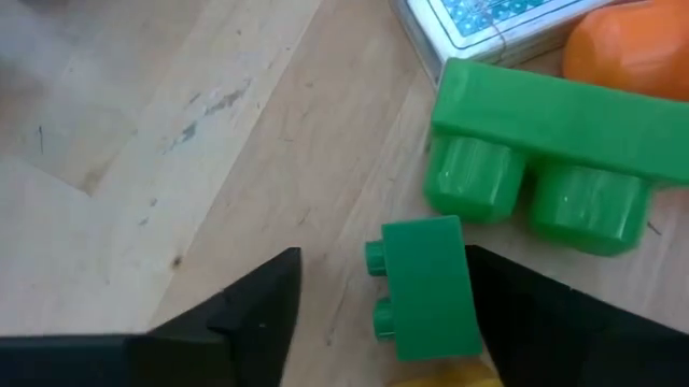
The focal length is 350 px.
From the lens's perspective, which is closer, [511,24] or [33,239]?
[511,24]

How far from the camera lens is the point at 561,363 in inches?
2.52

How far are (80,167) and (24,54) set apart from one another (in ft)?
0.209

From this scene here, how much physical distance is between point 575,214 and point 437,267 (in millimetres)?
37

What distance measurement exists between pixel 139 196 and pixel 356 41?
0.325 ft

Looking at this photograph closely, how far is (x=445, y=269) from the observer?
0.079 metres

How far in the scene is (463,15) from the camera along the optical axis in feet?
0.352

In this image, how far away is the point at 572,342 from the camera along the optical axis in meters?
0.061

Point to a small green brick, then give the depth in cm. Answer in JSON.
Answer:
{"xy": [425, 287], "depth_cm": 7.9}

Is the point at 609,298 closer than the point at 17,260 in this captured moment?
Yes

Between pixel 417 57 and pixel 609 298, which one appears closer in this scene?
pixel 609 298

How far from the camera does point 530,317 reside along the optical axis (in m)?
0.073

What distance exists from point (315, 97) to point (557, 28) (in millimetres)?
80

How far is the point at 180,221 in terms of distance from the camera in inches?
4.85

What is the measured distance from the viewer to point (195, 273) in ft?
0.389

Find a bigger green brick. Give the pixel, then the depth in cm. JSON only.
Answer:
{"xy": [560, 161], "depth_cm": 8.5}

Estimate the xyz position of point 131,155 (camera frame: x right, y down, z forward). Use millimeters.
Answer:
(-82, -16, 132)

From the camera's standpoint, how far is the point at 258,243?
0.118 m

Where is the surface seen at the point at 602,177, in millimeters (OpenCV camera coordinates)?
(61, -5, 82)
